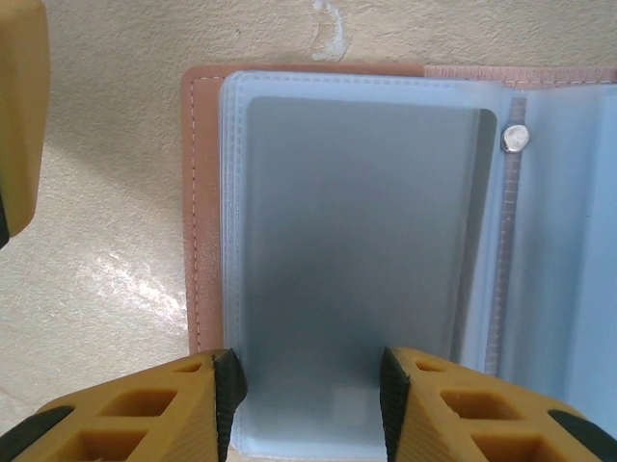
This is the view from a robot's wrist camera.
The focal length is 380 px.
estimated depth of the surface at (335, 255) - 9.1 cm
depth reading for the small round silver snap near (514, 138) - 9.3 cm
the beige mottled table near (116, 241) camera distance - 10.4 cm
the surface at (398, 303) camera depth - 9.3 cm
